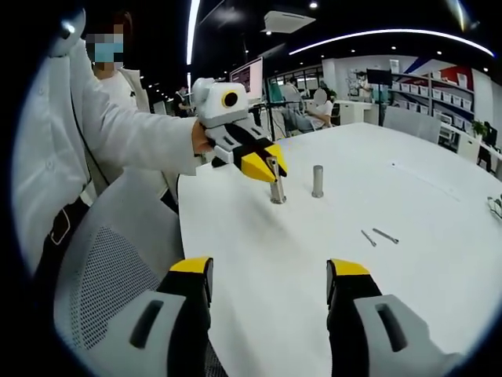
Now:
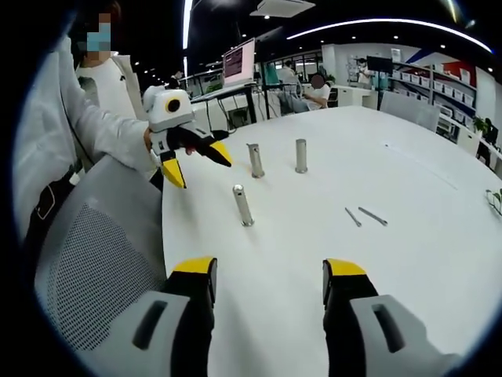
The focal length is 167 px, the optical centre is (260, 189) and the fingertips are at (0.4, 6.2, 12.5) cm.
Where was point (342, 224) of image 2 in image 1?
[358, 245]
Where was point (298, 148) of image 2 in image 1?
[315, 174]
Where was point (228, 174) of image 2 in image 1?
[247, 198]
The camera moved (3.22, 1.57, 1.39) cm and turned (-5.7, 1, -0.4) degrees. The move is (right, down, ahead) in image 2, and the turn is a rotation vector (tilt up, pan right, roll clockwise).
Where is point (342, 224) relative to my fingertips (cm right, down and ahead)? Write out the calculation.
In image 1: (358, 245)
Lens distortion: too large to triangulate
Depth by eye: about 20.2 cm
Right of the camera: about 11.0 cm
Down from the camera: about 4.7 cm
From the fingertips = (right, down, depth) - fingertips = (11.0, 4.7, 20.2) - (0.4, 6.2, 12.5) = (10.6, -1.5, 7.7) cm
Between the fingers? no
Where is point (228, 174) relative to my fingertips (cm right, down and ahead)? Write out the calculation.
In image 1: (247, 198)
Lens distortion: small
Without the rotation = (247, 198) rotated by (5.7, -1, 0.4) degrees = (244, 181)
Disparity in x = 244 - 228 = 16 px
Pixels from centre = 244 - 260 = -16 px
Depth = (focal length * move right - pixels from centre * move ahead) / disparity = (167 * 3.22 - (-16) * 1.39) / 16 = (537.74 - (-22.24)) / 16 = 559.98 / 16 = 35.0 cm
Right of the camera: about -6.9 cm
Down from the camera: about -3.2 cm
From the fingertips = (right, down, depth) - fingertips = (-6.9, -3.2, 35.0) - (0.4, 6.2, 12.5) = (-7.3, -9.4, 22.5) cm
Between the fingers? no
